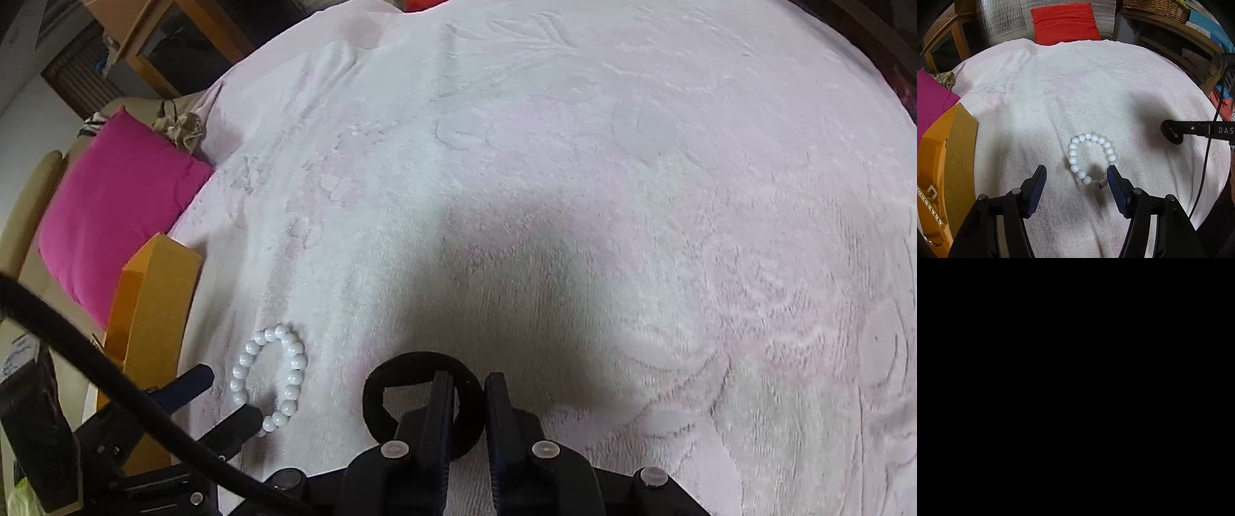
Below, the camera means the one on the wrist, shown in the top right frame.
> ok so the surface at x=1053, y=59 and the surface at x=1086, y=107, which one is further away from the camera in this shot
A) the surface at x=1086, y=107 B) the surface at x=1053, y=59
B
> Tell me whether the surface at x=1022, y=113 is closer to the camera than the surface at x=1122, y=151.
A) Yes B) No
B
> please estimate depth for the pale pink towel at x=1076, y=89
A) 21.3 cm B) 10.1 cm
A
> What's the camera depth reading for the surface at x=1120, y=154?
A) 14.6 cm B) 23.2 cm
A
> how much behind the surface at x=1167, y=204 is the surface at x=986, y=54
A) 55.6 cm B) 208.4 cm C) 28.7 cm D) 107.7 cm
C
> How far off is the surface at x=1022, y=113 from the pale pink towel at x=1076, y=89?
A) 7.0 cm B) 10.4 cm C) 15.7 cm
B
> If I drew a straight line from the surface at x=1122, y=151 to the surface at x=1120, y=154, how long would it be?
0.5 cm
